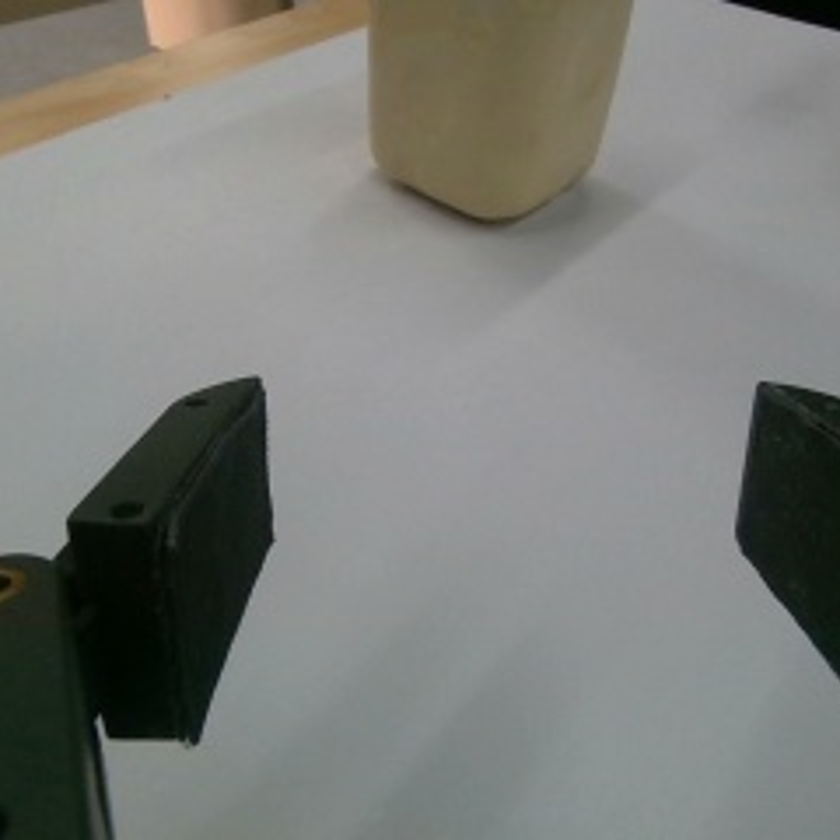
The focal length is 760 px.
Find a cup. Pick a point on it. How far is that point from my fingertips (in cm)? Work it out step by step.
Where the fingertips would meet: at (499, 463), depth ≈ 11.2 cm
Cup: at (495, 92), depth ≈ 27.1 cm
Ahead = object depth - fingertip depth = 27.1 - 11.2 = 15.9 cm
Right of the fingertips ≈ 1.4 cm
Down from the fingertips ≈ -12.3 cm
Total distance = sqrt(ahead^2 + right^2 + down^2) = sqrt(15.9^2 + 1.4^2 + (-12.3)^2) = 20.2 cm
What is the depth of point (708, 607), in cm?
19.2
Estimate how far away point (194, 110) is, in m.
0.38
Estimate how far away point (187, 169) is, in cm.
33.4
